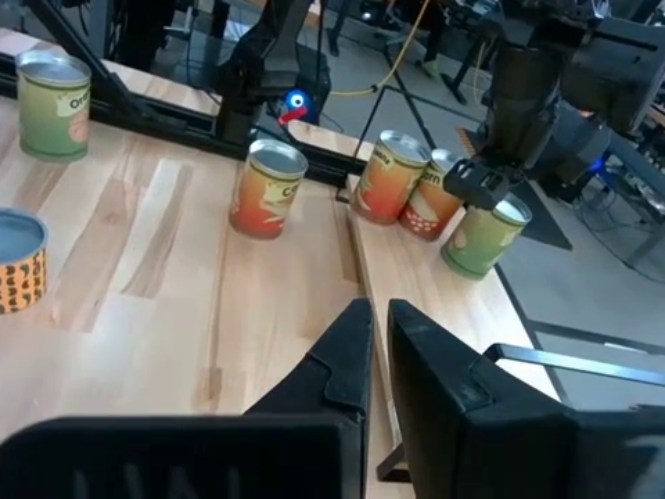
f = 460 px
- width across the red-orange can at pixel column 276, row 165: 0.062 meters
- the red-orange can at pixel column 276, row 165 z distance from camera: 0.491 meters
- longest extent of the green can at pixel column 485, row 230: 0.114 meters
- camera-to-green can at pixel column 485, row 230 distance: 0.537 meters
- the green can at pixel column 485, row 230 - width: 0.059 meters
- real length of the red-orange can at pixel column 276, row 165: 0.112 meters
